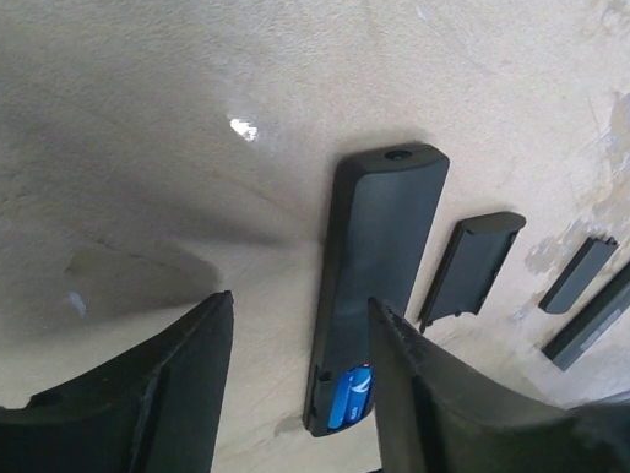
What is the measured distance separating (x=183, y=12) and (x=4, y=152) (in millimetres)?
48

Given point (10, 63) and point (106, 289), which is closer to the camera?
point (10, 63)

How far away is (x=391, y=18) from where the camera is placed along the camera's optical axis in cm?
12.7

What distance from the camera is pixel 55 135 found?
103 mm

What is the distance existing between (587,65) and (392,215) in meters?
0.106

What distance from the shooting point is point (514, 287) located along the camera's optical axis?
269 mm

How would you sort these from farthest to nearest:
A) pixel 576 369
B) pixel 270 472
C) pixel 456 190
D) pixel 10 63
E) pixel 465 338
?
pixel 576 369 → pixel 465 338 → pixel 270 472 → pixel 456 190 → pixel 10 63

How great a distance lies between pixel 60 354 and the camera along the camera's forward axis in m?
0.138

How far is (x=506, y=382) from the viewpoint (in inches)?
14.37

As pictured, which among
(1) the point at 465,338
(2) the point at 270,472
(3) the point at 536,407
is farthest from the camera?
(1) the point at 465,338

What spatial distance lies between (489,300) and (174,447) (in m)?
0.212

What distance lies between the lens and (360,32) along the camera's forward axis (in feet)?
0.410

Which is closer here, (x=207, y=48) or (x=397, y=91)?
(x=207, y=48)

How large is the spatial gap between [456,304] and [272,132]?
0.146 metres

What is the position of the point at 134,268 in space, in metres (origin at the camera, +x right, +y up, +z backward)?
(-0.050, -0.009, -0.133)

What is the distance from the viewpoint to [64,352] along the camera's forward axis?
0.138 metres

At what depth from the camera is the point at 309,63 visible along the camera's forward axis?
123 millimetres

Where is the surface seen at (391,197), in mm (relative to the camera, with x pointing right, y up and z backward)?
(24, 12, -149)

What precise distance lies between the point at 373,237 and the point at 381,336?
5.1cm

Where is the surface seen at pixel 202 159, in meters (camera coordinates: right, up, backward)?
(-0.029, 0.020, -0.124)

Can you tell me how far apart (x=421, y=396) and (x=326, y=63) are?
8.8 cm

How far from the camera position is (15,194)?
0.106 meters
